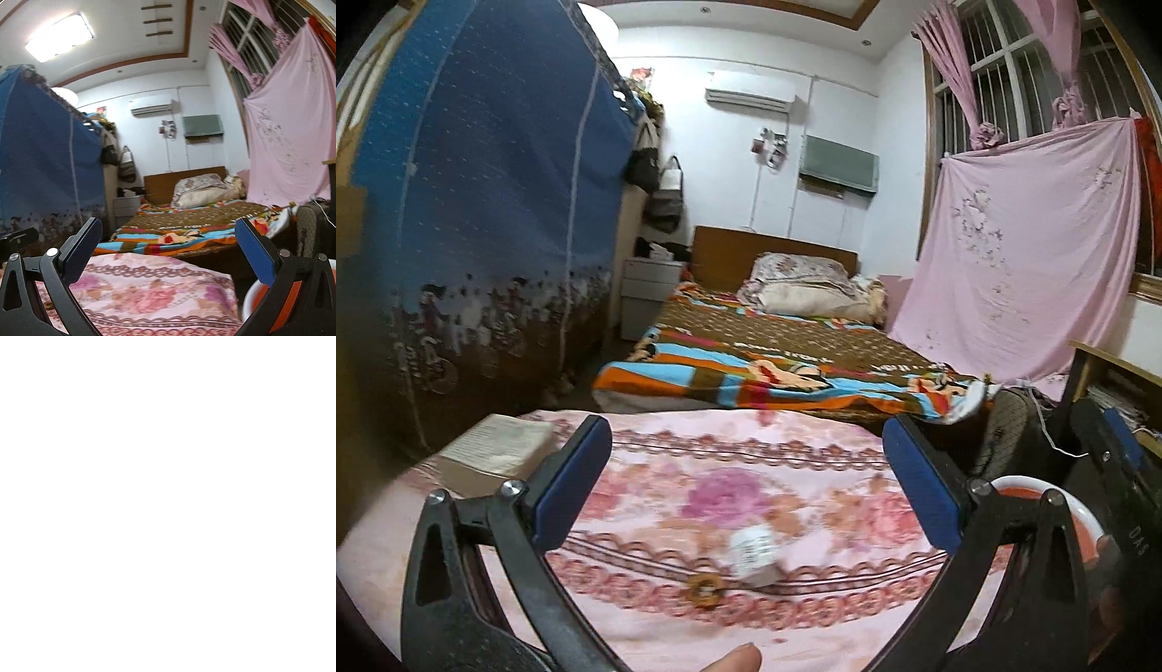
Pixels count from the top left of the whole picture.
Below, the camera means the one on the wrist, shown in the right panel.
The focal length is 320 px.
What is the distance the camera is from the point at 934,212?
5.293ft

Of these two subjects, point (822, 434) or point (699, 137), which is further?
point (699, 137)

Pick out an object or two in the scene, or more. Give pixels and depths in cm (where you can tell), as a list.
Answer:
- flowered bench [801,465]: 30.1 cm
- small white crumpled scrap [753,556]: 18.1 cm
- brown ring [704,590]
- open book [497,450]: 20.7 cm

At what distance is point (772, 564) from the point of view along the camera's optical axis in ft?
0.597

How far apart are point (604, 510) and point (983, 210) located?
6.055 ft

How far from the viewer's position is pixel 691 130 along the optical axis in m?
2.323

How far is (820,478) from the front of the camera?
288 mm

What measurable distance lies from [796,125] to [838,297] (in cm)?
160.9

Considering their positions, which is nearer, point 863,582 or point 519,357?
point 863,582

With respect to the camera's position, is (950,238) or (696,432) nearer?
(696,432)

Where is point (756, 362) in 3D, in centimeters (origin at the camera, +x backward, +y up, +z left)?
(-103.7, -10.4, -4.2)

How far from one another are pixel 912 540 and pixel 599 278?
64.76 inches

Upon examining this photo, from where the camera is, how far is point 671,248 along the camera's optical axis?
2.402 meters

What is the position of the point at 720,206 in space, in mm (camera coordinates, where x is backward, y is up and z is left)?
(-2504, 1023, 188)

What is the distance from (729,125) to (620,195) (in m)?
1.366

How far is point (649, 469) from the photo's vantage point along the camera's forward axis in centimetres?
27.3

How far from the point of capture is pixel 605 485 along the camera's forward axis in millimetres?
244

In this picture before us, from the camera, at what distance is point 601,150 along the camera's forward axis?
1191 mm
